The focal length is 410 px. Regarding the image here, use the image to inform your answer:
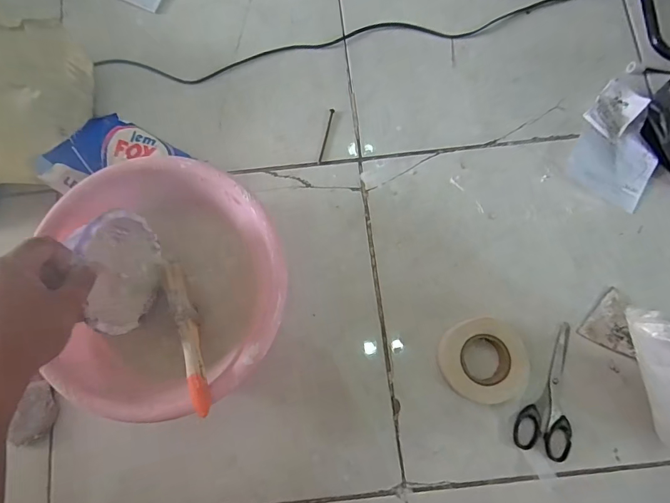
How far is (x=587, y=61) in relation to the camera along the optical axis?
1.919ft

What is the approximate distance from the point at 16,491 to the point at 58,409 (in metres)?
0.092

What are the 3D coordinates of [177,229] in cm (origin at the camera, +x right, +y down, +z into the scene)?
(-19.8, -2.7, 49.6)

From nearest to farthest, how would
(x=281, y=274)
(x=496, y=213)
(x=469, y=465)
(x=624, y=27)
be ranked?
(x=281, y=274), (x=469, y=465), (x=496, y=213), (x=624, y=27)

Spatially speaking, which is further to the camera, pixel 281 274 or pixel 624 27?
pixel 624 27

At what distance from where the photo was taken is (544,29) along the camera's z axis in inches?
23.04

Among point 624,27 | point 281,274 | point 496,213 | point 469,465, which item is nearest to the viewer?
point 281,274

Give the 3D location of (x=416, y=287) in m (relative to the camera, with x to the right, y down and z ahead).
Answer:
(0.100, 0.045, 0.518)

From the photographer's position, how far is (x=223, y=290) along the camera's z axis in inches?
19.44

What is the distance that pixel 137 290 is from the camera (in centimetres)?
46.9

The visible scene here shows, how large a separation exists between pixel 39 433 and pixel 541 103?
29.65 inches

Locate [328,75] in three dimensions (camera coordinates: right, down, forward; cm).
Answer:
(-1.2, -24.3, 56.5)

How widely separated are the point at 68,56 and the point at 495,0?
56.9cm

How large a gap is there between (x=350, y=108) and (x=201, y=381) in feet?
1.292

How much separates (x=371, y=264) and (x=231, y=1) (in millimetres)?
425

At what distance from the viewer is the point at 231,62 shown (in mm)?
558

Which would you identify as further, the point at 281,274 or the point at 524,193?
the point at 524,193

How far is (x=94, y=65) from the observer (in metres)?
0.524

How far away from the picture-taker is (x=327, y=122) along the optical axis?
553 millimetres

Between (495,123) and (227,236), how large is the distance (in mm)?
384

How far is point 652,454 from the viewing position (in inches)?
18.97

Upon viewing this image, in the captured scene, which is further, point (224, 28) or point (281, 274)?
point (224, 28)

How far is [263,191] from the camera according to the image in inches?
20.69
